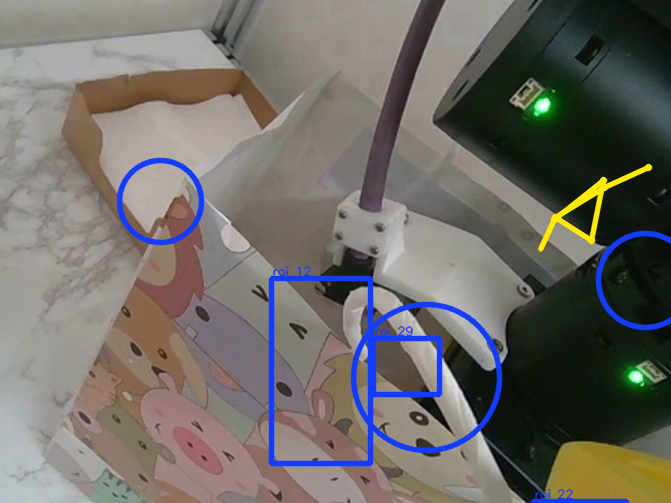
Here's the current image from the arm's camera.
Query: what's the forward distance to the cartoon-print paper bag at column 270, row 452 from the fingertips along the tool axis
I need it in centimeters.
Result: 9.5 centimeters
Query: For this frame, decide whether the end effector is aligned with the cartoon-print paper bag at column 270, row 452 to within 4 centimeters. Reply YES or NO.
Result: NO
